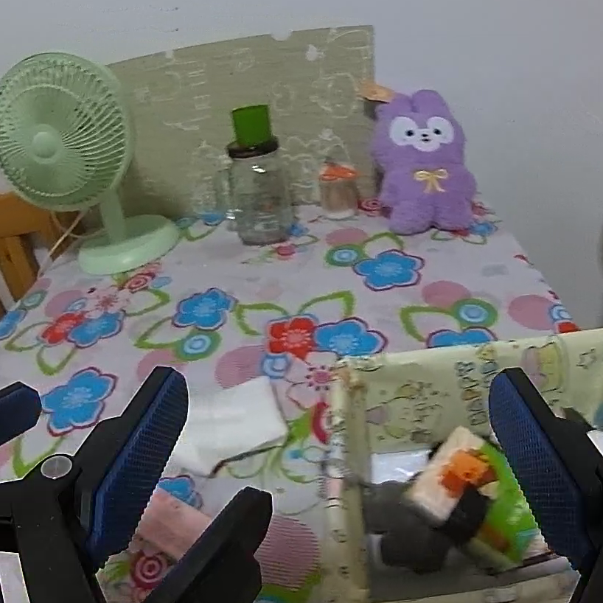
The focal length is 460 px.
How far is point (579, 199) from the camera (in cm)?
75.5
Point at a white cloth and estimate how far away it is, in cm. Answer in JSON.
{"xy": [236, 422], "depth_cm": 31.4}
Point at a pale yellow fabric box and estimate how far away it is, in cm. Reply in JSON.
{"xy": [391, 401], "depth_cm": 26.6}
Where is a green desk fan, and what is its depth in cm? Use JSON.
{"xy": [60, 125], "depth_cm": 45.4}
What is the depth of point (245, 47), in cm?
63.5
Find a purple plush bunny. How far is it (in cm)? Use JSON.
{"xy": [428, 185], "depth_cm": 59.1}
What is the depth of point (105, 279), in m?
0.583
